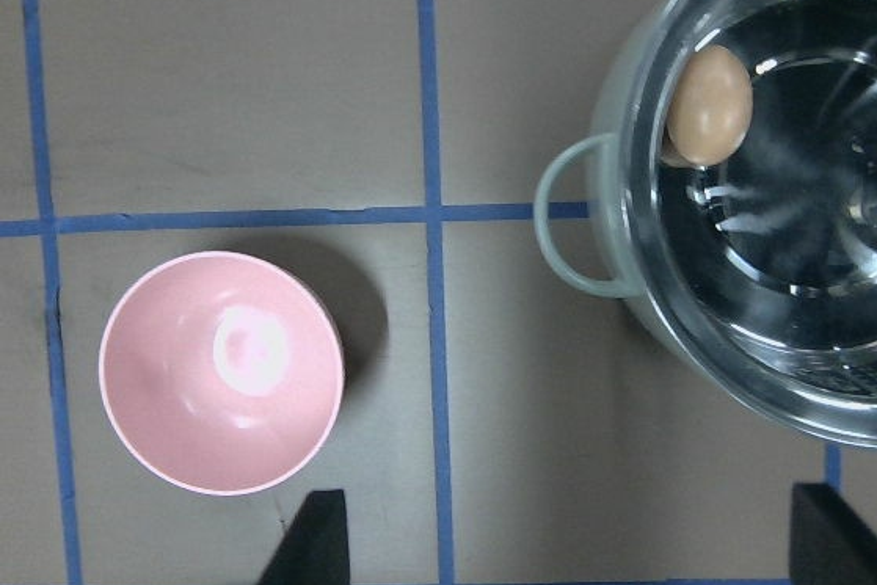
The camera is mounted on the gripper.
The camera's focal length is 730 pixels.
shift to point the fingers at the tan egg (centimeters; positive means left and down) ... [-9, -10]
